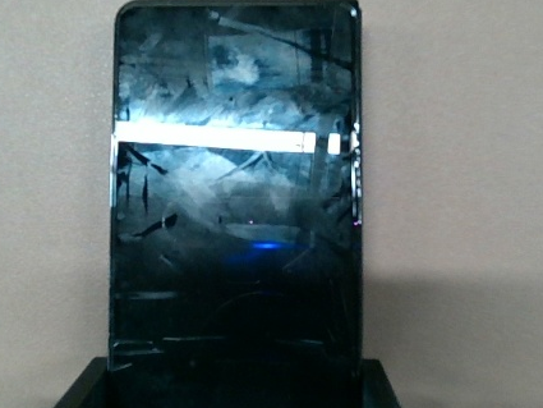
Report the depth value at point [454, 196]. 15.8 cm
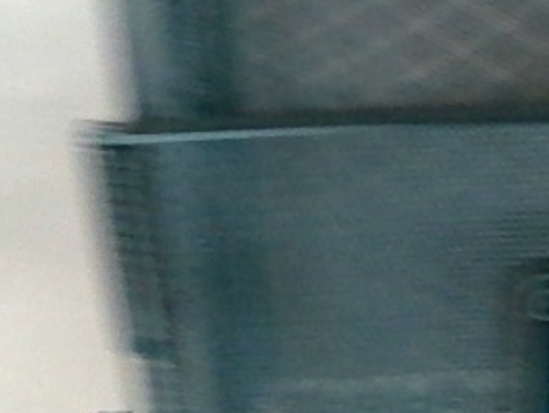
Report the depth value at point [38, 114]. 43.5 cm
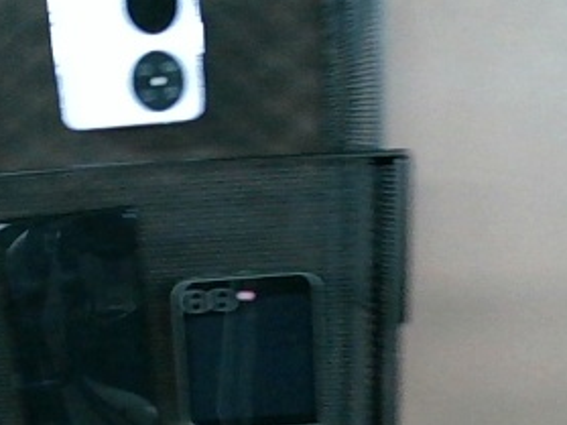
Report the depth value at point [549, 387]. 58.4 cm
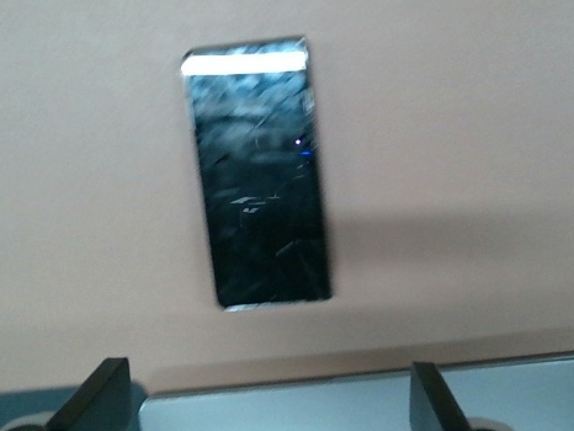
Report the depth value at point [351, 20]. 27.7 cm
